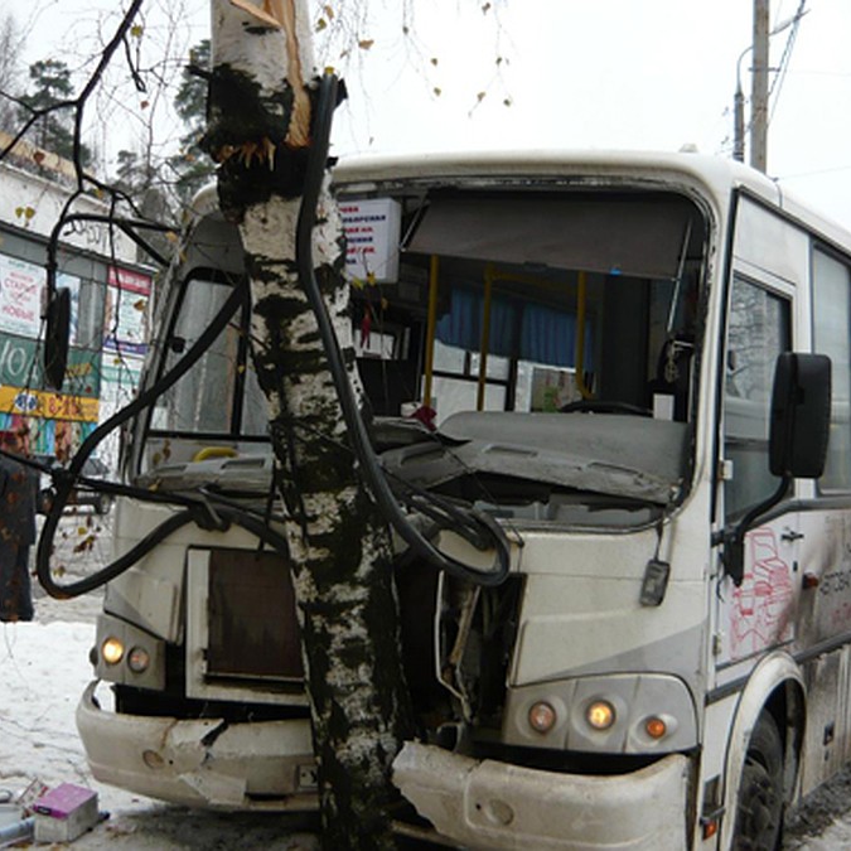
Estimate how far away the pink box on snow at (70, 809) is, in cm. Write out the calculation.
Endpoints: (31, 814), (102, 814)
Physical size ≈ 29.8 cm
Size in the image = 102 - 31 = 71 px
Focal length ≈ 1280 px
Depth = focal length · physical size / size in the image = 1280 · 29.8 / 71 = 537.2 cm
